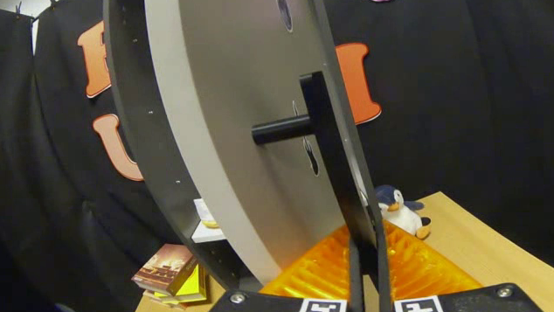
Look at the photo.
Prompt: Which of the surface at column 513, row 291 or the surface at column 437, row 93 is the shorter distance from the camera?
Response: the surface at column 513, row 291

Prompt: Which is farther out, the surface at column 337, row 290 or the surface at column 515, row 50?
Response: the surface at column 515, row 50

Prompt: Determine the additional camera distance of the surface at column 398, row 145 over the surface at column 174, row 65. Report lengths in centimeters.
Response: 86.6 cm

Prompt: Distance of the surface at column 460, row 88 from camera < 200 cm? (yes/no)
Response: yes

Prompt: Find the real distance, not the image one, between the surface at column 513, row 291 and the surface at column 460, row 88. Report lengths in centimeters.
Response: 106.4 cm

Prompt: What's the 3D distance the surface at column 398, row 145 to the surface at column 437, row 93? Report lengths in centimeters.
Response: 26.3 cm

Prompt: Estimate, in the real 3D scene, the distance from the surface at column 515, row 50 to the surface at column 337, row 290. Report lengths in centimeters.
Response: 113.1 cm

